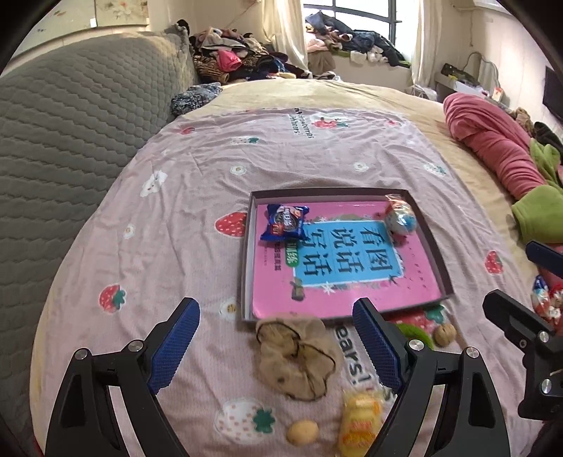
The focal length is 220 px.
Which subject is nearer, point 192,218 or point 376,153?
point 192,218

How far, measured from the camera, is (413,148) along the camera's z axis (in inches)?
19.98

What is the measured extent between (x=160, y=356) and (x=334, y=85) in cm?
145.0

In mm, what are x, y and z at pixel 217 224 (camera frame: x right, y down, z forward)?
(-106, -30, 371)

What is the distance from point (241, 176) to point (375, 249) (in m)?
0.30

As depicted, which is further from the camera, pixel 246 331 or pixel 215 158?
pixel 215 158

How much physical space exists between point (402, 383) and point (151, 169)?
628 mm

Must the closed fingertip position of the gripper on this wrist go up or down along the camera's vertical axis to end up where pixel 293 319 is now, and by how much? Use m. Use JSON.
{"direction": "down", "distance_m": 0.048}

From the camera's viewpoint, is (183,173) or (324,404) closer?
(324,404)

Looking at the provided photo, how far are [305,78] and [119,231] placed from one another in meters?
2.04

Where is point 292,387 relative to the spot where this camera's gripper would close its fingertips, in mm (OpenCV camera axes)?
(16, 123, 65)

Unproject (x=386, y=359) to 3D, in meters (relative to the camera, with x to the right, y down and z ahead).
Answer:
(0.044, 0.048, 0.071)

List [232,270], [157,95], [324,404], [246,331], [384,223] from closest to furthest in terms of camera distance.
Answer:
[324,404]
[246,331]
[232,270]
[384,223]
[157,95]

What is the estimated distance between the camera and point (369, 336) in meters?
0.09

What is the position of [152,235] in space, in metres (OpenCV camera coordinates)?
(-0.236, -0.010, 0.359)

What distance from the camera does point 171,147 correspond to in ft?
1.82

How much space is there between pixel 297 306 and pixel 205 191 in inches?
11.59

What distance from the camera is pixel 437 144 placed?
1.867 ft

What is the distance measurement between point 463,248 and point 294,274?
329 mm

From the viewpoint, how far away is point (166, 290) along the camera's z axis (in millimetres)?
291

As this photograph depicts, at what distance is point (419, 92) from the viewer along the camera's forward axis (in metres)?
1.71

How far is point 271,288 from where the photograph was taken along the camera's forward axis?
0.971 ft

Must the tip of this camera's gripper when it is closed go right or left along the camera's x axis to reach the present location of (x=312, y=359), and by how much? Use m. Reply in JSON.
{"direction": "right", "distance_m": 0.038}

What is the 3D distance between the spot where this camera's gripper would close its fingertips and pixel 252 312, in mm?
155

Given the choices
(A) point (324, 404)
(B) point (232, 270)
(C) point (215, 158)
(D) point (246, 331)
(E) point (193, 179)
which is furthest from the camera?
(C) point (215, 158)

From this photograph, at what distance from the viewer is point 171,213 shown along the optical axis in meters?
0.39

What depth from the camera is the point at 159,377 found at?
62 millimetres
